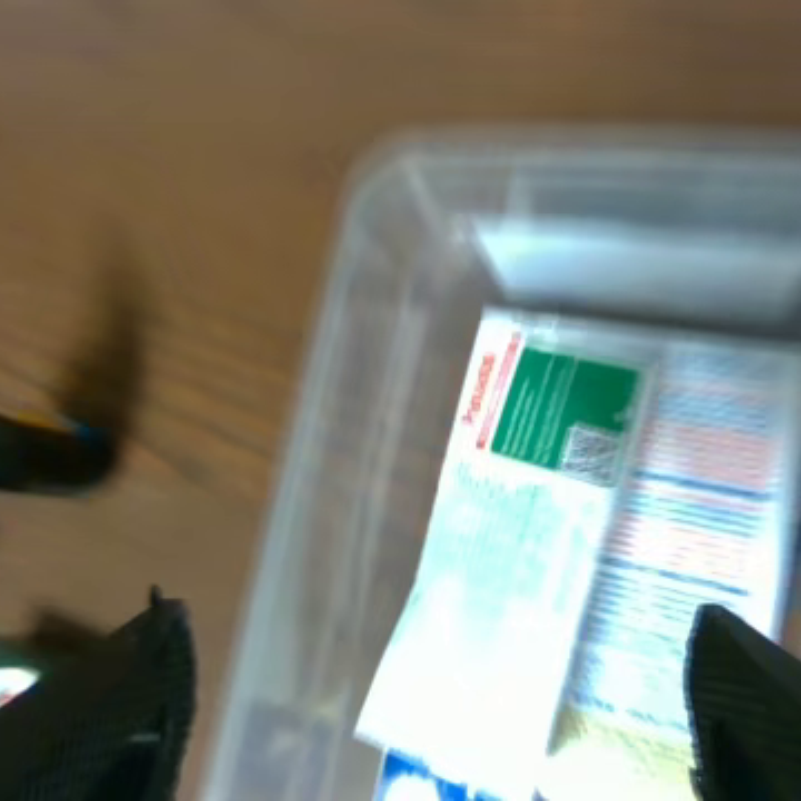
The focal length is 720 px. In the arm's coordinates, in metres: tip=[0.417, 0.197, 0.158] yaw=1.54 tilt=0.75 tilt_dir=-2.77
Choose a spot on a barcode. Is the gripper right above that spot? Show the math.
Barcode: at (590, 446)
Going straight down, the gripper lands at: (574, 625)
Gap right in the picture ≈ 0.007 m
Gap up in the picture ≈ 0.047 m
Picture right, in the arm's axes = (cos(yaw), sin(yaw)) = (cos(1.54), sin(1.54)) = (0.031, 1.000)
Picture up, in the arm's axes = (-sin(yaw), cos(yaw)) = (-1.000, 0.031)
Move = gap right * picture right + gap up * picture up = 0.007 * (0.031, 1.000) + 0.047 * (-1.000, 0.031) = (-0.047, 0.008) m
New position = tip + move = (0.417, 0.197) + (-0.047, 0.008) = (0.370, 0.205) m
Distance to move = sqrt((-0.047)^2 + 0.008^2) = 0.048 m
Lined up (within 0.02 m)? 0.048 >= 0.02, so no
